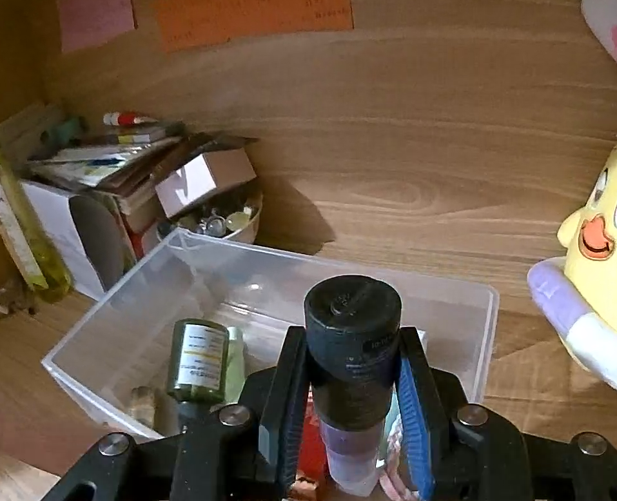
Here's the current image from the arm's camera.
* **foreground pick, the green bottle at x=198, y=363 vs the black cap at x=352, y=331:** the black cap
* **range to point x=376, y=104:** 12.5 inches
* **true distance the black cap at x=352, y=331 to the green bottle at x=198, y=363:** 7.1 inches
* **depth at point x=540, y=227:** 12.5 inches
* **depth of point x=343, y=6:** 10.9 inches
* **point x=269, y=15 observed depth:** 11.9 inches
